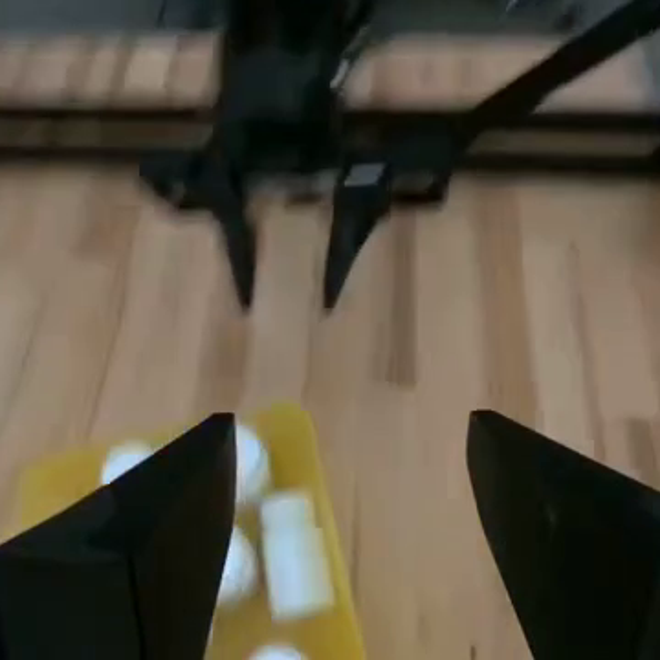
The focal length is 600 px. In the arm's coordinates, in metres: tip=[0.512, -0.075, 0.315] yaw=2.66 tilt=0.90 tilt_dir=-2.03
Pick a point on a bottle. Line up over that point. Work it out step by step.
Bottle: pixel (297, 583)
Going straight down, the gripper lands at: (336, 627)
Offset right in the image ≈ -0.023 m
Offset up in the image ≈ 0.020 m
Image right, in the arm's axes = (cos(yaw), sin(yaw)) = (cos(2.66), sin(2.66)) = (-0.886, 0.463)
Image up, in the arm's axes = (-sin(yaw), cos(yaw)) = (-0.463, -0.886)
Move = offset right · image right + offset up · image up = -0.023 · (-0.886, 0.463) + 0.020 · (-0.463, -0.886) = (0.011, -0.028) m
New position = tip + move = (0.512, -0.075) + (0.011, -0.028) = (0.523, -0.103) m
Length of the move = √(0.011² + (-0.028)²) = 0.030 m
Already lined up (within 0.02 m)? 0.030 ≥ 0.02, so no
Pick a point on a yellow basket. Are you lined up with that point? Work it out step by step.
Yellow basket: pixel (57, 483)
Going straight down, the gripper lands at: (336, 627)
Offset right in the image ≈ -0.174 m
Offset up in the image ≈ 0.076 m
Image right, in the arm's axes = (cos(yaw), sin(yaw)) = (cos(2.66), sin(2.66)) = (-0.886, 0.463)
Image up, in the arm's axes = (-sin(yaw), cos(yaw)) = (-0.463, -0.886)
Move = offset right · image right + offset up · image up = -0.174 · (-0.886, 0.463) + 0.076 · (-0.463, -0.886) = (0.119, -0.148) m
New position = tip + move = (0.512, -0.075) + (0.119, -0.148) = (0.631, -0.223) m
Length of the move = √(0.119² + (-0.148)²) = 0.190 m
Lined up (within 0.02 m)? 0.190 ≥ 0.02, so no
